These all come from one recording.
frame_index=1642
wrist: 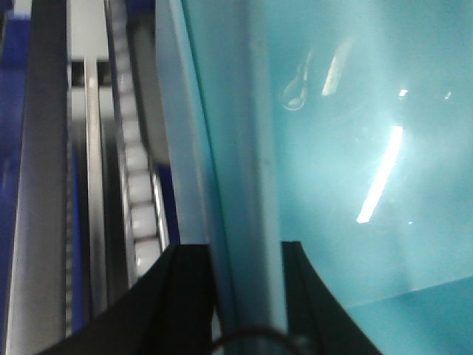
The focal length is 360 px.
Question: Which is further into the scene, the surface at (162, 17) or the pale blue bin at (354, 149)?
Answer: pale blue bin at (354, 149)

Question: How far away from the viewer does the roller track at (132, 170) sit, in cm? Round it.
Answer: 38

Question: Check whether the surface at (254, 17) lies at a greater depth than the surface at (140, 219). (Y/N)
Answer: N

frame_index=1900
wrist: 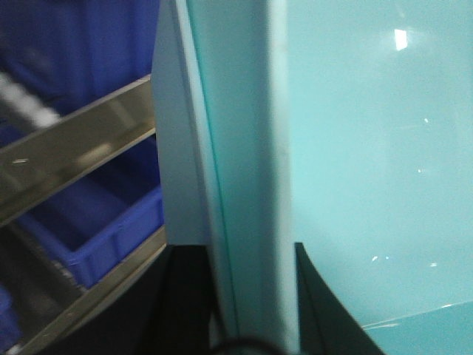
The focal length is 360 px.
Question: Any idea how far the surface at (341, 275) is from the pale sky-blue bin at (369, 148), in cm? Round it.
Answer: 8

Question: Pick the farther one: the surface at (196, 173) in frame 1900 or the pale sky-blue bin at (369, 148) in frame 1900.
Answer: pale sky-blue bin at (369, 148) in frame 1900

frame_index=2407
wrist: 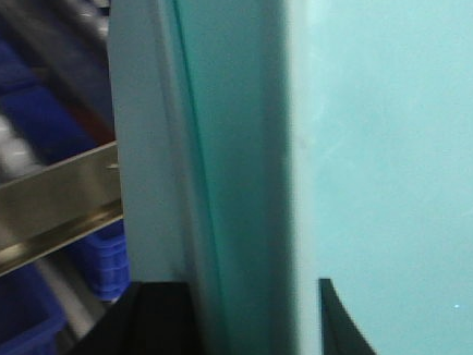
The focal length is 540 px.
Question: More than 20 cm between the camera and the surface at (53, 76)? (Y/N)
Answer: Y

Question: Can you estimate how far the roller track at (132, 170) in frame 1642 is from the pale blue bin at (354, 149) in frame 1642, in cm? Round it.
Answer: 24

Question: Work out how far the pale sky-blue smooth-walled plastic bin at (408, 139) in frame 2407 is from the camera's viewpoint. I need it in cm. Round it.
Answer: 20

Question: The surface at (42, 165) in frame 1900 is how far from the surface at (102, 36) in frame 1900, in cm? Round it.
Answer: 17

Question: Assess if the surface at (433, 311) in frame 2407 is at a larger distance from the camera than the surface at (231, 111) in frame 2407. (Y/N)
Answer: Y

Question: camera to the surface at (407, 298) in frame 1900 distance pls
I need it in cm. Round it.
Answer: 22

